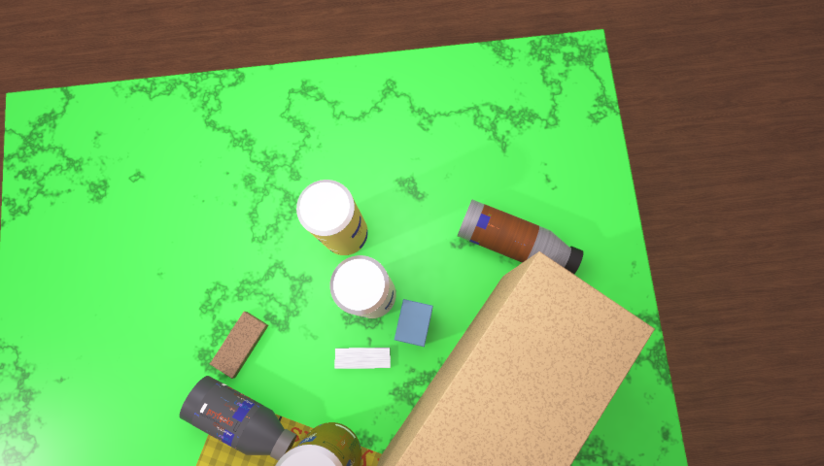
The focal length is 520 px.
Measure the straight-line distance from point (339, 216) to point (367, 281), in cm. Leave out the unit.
6.5
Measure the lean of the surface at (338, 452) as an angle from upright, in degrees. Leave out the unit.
1
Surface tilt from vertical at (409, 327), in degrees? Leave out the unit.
90
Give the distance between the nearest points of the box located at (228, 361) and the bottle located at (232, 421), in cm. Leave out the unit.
0.9
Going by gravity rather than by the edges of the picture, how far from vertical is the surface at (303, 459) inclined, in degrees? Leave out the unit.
90
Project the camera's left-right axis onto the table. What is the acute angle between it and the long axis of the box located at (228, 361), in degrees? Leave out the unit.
59
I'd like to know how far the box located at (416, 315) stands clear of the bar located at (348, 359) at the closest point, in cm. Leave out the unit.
1.3
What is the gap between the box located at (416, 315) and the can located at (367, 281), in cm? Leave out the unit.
1.2
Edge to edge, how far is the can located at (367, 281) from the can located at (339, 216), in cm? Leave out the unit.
2.5
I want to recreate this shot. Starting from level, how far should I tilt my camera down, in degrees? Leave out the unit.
79
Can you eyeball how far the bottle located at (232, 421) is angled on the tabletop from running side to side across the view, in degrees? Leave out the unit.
27
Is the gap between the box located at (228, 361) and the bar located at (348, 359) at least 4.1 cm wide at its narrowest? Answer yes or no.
yes
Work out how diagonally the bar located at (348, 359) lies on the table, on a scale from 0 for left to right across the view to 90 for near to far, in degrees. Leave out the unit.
1
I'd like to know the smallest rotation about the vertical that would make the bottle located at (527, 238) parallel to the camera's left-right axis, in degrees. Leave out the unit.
23
